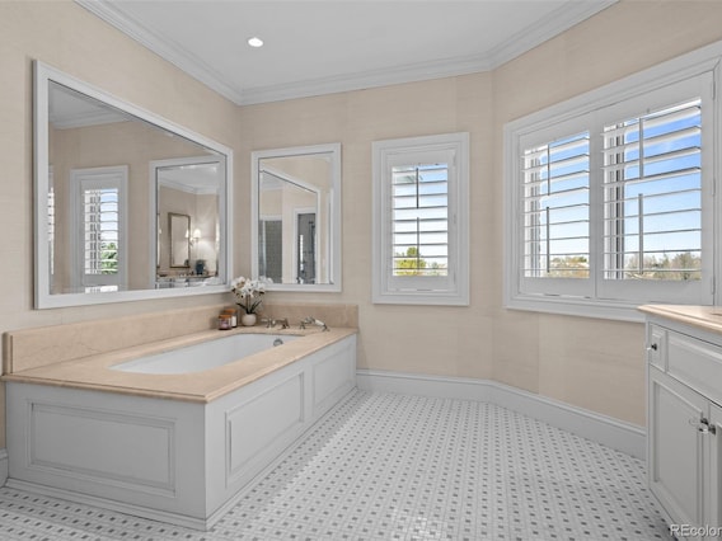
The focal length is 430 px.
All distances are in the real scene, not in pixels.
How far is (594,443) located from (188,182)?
3406 mm

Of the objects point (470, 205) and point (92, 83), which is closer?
point (92, 83)

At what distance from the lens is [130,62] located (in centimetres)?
277

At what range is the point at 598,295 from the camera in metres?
2.64

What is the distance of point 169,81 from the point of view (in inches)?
123

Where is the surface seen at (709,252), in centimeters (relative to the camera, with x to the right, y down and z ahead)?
(168, -9, 212)

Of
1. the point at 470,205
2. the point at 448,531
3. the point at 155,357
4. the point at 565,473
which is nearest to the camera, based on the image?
the point at 448,531

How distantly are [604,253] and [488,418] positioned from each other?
1.36 meters

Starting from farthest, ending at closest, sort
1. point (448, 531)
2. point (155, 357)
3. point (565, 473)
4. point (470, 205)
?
1. point (470, 205)
2. point (155, 357)
3. point (565, 473)
4. point (448, 531)

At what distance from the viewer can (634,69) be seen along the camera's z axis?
8.00 feet

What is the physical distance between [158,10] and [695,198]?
3.26 metres

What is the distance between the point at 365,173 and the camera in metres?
3.69

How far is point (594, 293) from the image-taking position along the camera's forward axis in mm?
2660

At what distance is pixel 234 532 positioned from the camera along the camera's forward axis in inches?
67.4

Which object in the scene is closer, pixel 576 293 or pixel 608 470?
pixel 608 470

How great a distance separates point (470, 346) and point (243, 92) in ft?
10.0

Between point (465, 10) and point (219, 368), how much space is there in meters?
2.68

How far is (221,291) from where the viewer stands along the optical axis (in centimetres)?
377

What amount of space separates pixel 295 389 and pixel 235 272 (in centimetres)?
178

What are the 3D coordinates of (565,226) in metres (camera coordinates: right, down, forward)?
(1.33, -0.29, 2.85)

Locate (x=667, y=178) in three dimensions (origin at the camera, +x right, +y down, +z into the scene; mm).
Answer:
(1595, -480, 2281)

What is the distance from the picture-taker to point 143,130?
9.47 feet

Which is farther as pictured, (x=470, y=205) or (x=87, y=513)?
(x=470, y=205)
